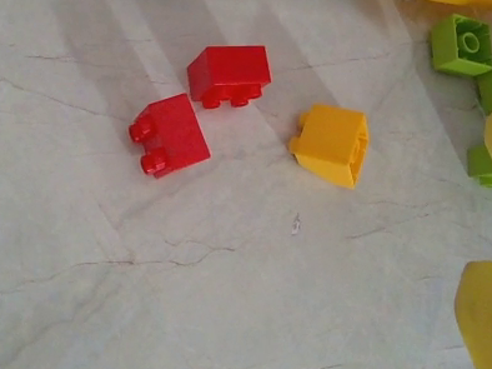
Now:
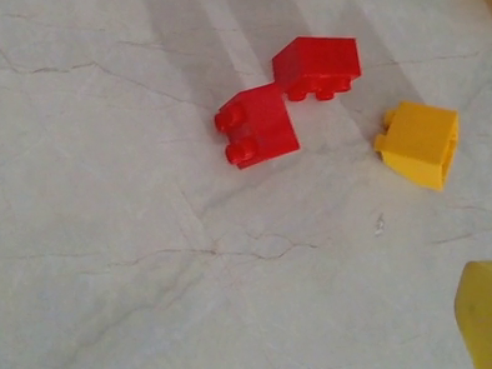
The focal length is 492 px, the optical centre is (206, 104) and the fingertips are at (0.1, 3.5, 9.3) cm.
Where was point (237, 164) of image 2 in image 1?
[153, 174]
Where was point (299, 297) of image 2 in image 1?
[218, 300]
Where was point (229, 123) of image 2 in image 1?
[140, 134]
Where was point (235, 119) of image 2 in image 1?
[146, 130]
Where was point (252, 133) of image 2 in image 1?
[163, 143]
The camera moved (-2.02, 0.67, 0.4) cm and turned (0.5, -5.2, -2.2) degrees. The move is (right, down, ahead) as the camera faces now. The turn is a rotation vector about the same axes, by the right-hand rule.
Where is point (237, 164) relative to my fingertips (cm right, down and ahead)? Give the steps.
In image 1: (153, 174)
Lens distortion: small
With the camera's turn undone = (153, 174) rotated by (-0.5, 5.2, 2.2) degrees = (195, 177)
Disparity in x = 195 − 237 = -42 px
Pixels from centre = 195 − 206 = -11 px
Depth = (focal length × move right − pixels from centre × move ahead) / disparity = (492 × (-2.02) − (-11) × 0.4) / (-42) = (-993.84 − (-4.4)) / (-42) = -989.44 / (-42) = 23.6 cm
Right of the camera = (x − centre x) × depth / focal length = (237 − 206) × 23.6 / 492 = 1.5 cm
Down from the camera = (y − centre y) × depth / focal length = (164 − 104) × 23.6 / 492 = 2.9 cm
From the fingertips = (right, down, depth) − fingertips = (1.5, 2.9, 23.6) − (0.1, 3.5, 9.3) = (1.4, -0.6, 14.3) cm
Between the fingers? no
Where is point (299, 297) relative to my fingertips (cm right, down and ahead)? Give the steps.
In image 1: (218, 300)
Lens distortion: small
With the camera's turn undone = (218, 300) rotated by (-0.5, 5.2, 2.2) degrees = (255, 307)
Disparity in x = 255 − 299 = -44 px
Pixels from centre = 255 − 206 = 49 px
Depth = (focal length × move right − pixels from centre × move ahead) / disparity = (492 × (-2.02) − 49 × 0.4) / (-44) = (-993.84 − 19.6) / (-44) = -1013.44 / (-44) = 23.0 cm
Right of the camera = (x − centre x) × depth / focal length = (299 − 206) × 23.0 / 492 = 4.3 cm
Down from the camera = (y − centre y) × depth / focal length = (297 − 104) × 23.0 / 492 = 9.0 cm
From the fingertips = (right, down, depth) − fingertips = (4.3, 9.0, 23.0) − (0.1, 3.5, 9.3) = (4.2, 5.5, 13.7) cm
Between the fingers? no
